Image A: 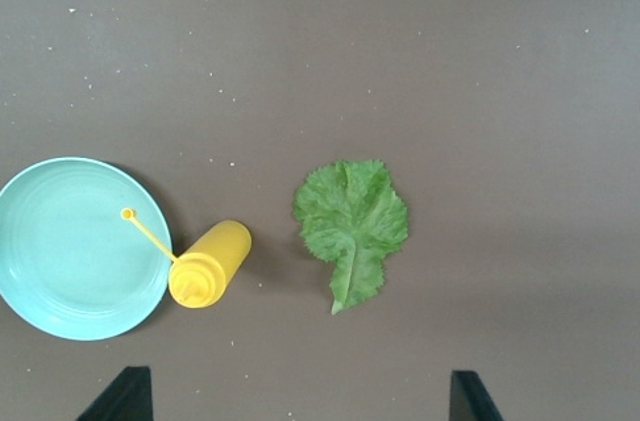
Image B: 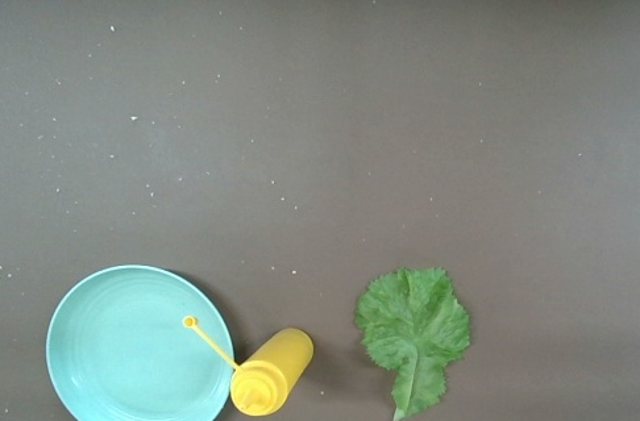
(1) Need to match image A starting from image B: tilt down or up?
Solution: Down.
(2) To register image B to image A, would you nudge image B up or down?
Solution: Up.
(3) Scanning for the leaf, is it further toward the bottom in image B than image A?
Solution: Yes.
